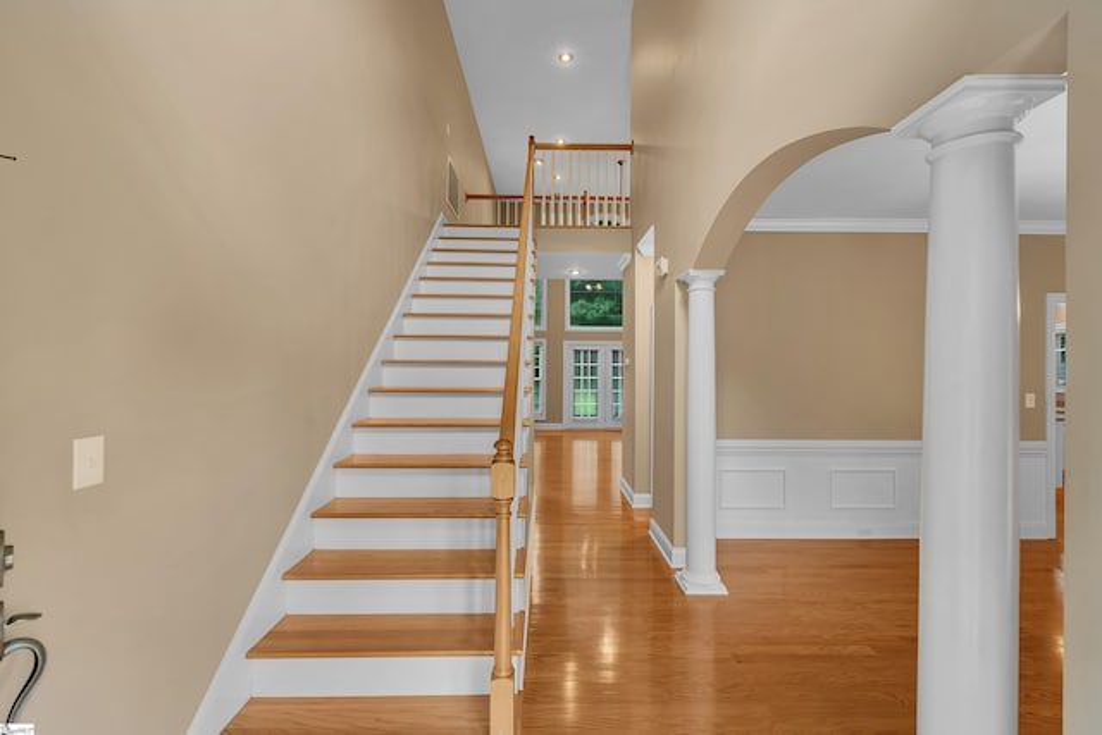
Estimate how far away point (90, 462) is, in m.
1.35
